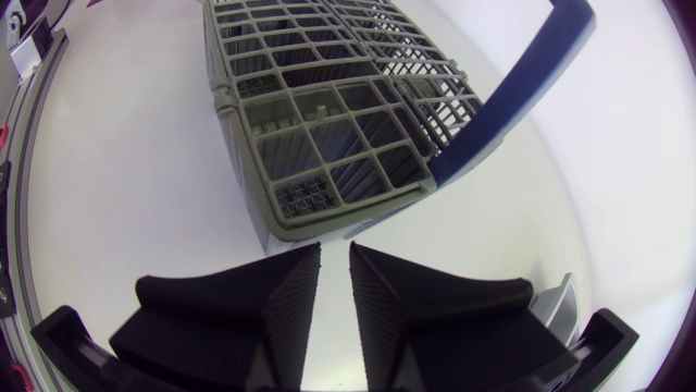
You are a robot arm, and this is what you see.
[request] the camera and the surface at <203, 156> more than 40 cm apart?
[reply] no
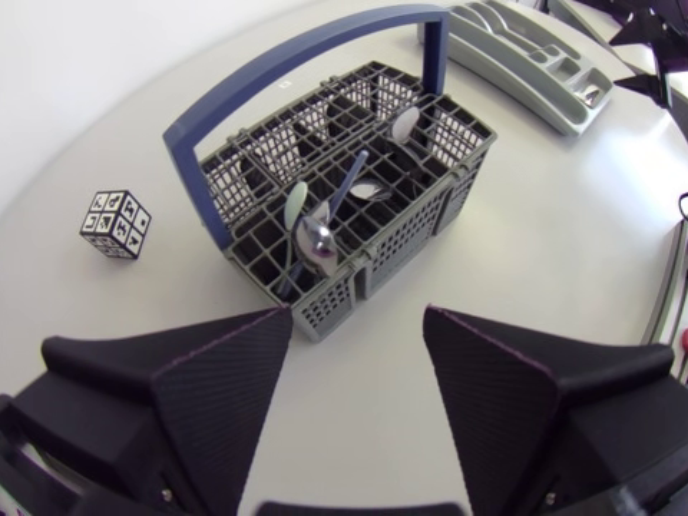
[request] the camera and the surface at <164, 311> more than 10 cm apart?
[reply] yes
